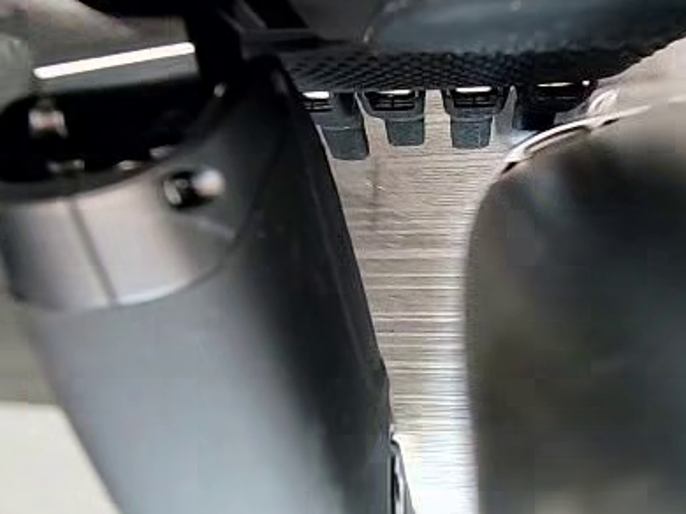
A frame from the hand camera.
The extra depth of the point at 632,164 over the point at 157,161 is 94 millimetres.
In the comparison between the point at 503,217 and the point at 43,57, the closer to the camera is the point at 43,57.
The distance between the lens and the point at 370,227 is 646 millimetres.
